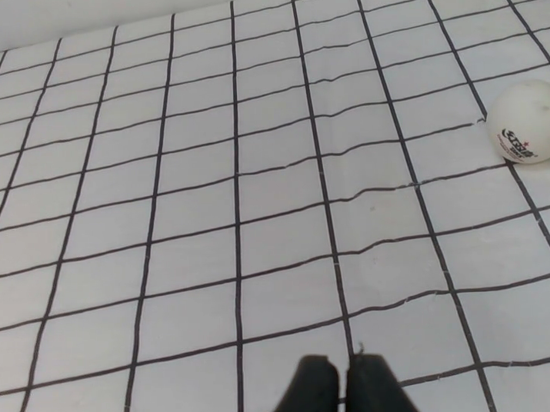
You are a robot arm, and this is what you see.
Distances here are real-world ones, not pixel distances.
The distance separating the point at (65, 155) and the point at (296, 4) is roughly 0.207 m.
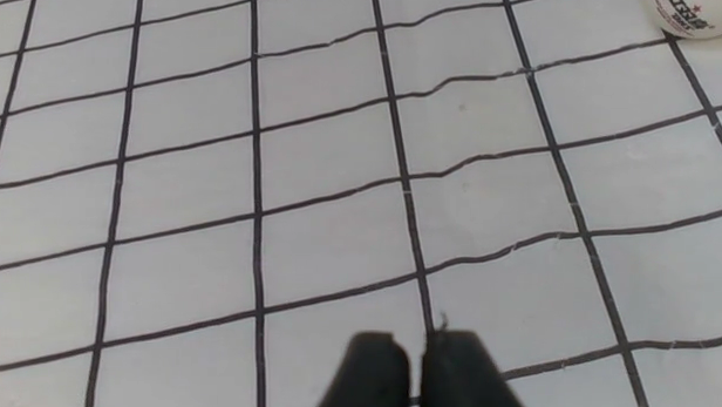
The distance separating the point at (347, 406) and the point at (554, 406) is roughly 0.171 m.
